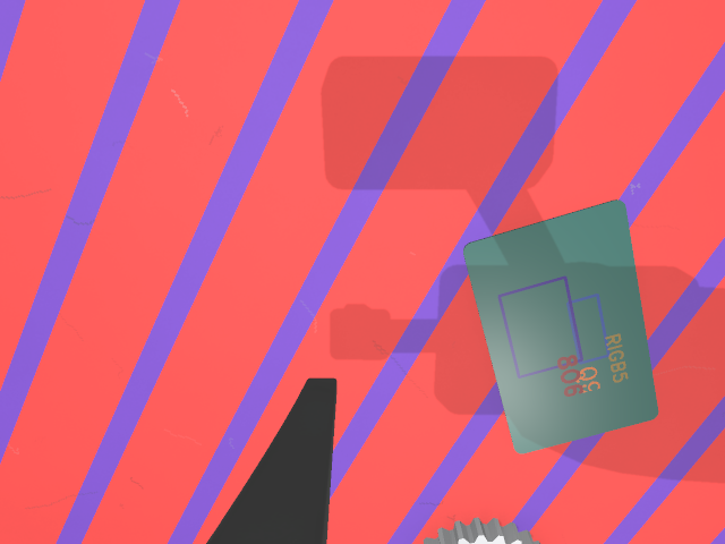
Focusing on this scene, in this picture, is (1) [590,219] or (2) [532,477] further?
(2) [532,477]

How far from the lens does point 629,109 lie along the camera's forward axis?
18.0 cm

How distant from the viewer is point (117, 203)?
0.187 m

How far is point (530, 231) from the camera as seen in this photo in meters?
0.191

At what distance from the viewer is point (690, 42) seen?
0.174 m

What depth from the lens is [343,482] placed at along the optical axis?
223 mm

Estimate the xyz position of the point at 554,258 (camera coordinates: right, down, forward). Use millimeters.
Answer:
(64, -4, 194)

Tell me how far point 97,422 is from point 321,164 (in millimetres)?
125

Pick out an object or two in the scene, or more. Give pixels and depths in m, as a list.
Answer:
- card [564, 326]: 0.203 m

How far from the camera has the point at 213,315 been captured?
200 millimetres

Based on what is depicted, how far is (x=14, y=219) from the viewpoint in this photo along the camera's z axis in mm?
188

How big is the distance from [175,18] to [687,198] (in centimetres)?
16.8

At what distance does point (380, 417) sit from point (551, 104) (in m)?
0.121

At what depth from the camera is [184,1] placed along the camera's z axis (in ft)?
0.551

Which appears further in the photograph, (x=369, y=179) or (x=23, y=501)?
(x=23, y=501)

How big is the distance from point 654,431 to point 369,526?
0.114 m

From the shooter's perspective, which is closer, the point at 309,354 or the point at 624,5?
the point at 624,5

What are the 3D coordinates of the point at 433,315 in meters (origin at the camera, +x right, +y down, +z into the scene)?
(0.024, 0.015, 0.201)
